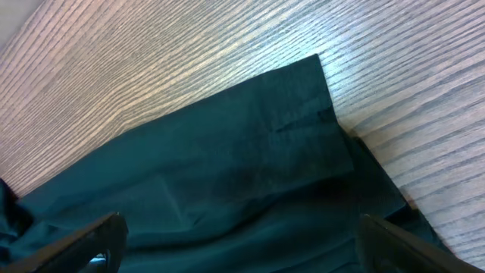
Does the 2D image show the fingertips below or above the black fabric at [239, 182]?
Below.
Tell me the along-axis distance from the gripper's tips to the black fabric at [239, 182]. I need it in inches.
Roughly 3.9 inches.
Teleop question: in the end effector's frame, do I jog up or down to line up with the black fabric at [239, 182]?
Down.
